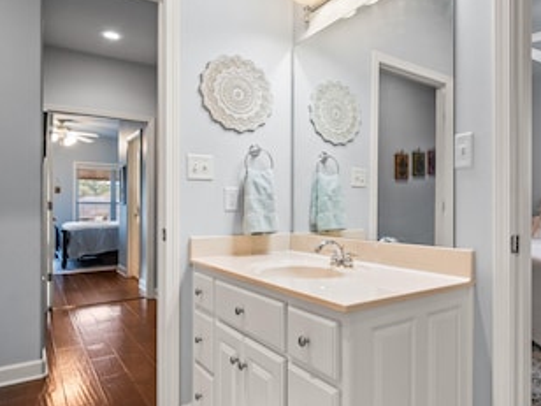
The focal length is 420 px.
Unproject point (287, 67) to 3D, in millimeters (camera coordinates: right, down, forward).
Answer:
(126, -787, 2484)

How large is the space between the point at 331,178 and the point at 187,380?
3.99 ft

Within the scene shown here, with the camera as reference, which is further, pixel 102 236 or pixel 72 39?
pixel 102 236

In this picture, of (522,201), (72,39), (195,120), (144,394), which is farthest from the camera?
(72,39)

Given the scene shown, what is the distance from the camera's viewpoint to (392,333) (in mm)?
1149

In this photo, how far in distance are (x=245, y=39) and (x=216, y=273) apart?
4.19 ft

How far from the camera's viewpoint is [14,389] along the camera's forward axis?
293 centimetres

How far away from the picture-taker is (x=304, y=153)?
94.1 inches

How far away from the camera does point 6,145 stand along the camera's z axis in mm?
3060

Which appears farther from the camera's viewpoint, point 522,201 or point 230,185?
point 230,185

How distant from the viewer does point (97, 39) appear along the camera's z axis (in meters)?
4.58

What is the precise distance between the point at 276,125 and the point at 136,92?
3.17 metres

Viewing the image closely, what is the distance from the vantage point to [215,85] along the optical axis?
2.27 m

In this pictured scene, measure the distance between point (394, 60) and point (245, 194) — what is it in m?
1.03

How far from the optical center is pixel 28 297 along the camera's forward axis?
307 centimetres

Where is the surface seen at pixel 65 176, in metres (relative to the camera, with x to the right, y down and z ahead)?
(-3.83, -0.54, 9.73)

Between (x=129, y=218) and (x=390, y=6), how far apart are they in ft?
18.9

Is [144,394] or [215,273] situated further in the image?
[144,394]

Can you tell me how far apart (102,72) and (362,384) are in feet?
15.7

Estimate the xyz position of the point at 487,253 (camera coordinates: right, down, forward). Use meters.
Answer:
(0.72, 0.17, 1.26)

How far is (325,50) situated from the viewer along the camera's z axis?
2.22m

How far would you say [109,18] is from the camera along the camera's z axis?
4055 mm

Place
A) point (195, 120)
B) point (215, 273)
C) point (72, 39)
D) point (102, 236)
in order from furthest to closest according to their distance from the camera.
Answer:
point (102, 236), point (72, 39), point (195, 120), point (215, 273)
